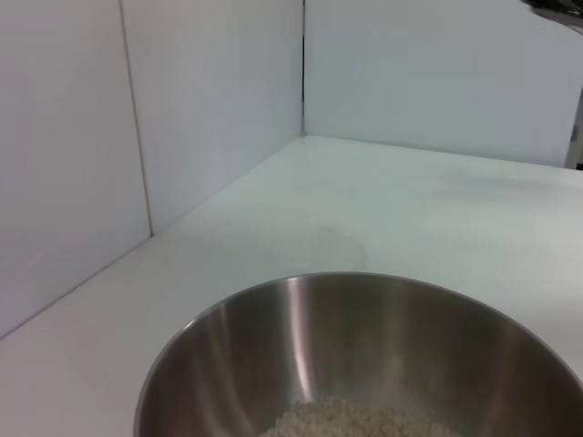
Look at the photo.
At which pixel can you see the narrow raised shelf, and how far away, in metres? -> I'd need a view that shows the narrow raised shelf, and this one doesn't.
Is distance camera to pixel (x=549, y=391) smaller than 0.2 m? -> no
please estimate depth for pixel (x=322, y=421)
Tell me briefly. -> Somewhere near 0.368 m.
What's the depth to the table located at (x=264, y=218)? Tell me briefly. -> The depth is 0.644 m.
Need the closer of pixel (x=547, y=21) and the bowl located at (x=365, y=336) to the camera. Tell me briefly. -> The bowl located at (x=365, y=336) is the nearer one.
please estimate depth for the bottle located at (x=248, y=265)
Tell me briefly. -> I can't answer that: there isn't a bottle in the photo.
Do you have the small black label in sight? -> no
